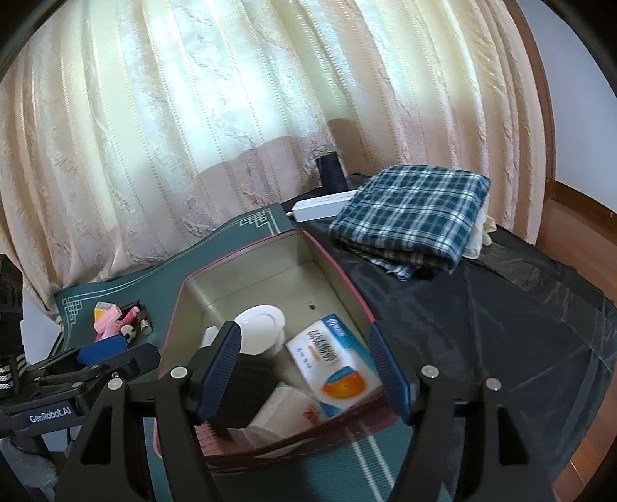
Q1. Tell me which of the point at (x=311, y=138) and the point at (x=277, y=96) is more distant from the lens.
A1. point at (x=311, y=138)

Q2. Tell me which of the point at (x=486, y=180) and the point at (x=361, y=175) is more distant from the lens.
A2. point at (x=361, y=175)

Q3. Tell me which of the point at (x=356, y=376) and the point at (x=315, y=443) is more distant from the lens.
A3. point at (x=356, y=376)

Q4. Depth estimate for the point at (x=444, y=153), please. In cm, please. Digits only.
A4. 54.2

